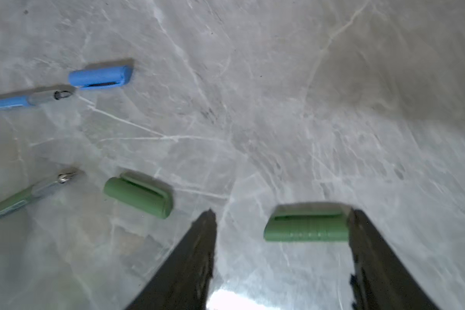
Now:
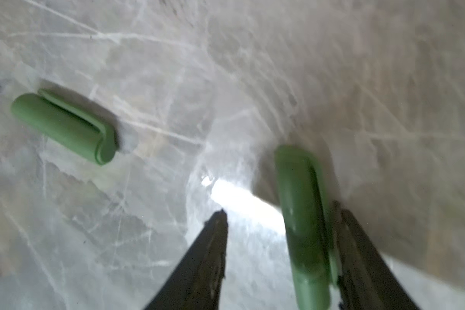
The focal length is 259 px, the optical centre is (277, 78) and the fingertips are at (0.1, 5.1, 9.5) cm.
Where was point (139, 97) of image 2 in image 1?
[188, 172]
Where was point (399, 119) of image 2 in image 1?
[331, 171]
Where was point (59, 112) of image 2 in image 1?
[135, 187]
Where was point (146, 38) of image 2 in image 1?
[194, 137]
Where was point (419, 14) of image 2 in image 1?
[333, 119]
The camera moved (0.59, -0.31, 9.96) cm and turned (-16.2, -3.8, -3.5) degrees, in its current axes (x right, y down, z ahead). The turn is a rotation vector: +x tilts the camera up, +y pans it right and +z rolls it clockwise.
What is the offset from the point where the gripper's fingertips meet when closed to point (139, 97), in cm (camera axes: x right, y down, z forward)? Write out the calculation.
In image 1: (188, 172)
Lens distortion: small
Corrected for the turn = (188, 172) rotated by (16.2, 3.8, 3.5) degrees = (208, 89)
Parallax in x = 208 - 139 = 69 px
Pixels from centre = 208 - 277 = -69 px
Depth = (focal length * move right - pixels from centre * move ahead) / parallax = (259 * 0.59 - (-69) * 9.96) / 69 = (152.81 - (-687.24)) / 69 = 840.05 / 69 = 12.2 cm
Right of the camera = (x - centre x) * depth / focal length = (139 - 277) * 12.2 / 259 = -6.5 cm
Down from the camera = (y - centre y) * depth / focal length = (97 - 78) * 12.2 / 259 = 0.9 cm
Offset = (right, down, depth) - fingertips = (-6.5, 0.9, 12.2) - (0.1, 5.1, 9.5) = (-6.6, -4.2, 2.7) cm
If I closed now, would that point be between the fingertips? no
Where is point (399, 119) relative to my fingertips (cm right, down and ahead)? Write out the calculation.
In image 1: (331, 171)
Lens distortion: small
Corrected for the turn = (331, 171) rotated by (16.2, 3.8, 3.5) degrees = (342, 98)
Parallax in x = 342 - 399 = -57 px
Pixels from centre = 342 - 277 = 65 px
Depth = (focal length * move right - pixels from centre * move ahead) / parallax = (259 * 0.59 - 65 * 9.96) / (-57) = (152.81 - 647.4) / (-57) = -494.59 / (-57) = 8.7 cm
Right of the camera = (x - centre x) * depth / focal length = (399 - 277) * 8.7 / 259 = 4.1 cm
Down from the camera = (y - centre y) * depth / focal length = (119 - 78) * 8.7 / 259 = 1.4 cm
Offset = (right, down, depth) - fingertips = (4.1, 1.4, 8.7) - (0.1, 5.1, 9.5) = (4.0, -3.7, -0.8) cm
If I closed now, would that point be between the fingertips? no
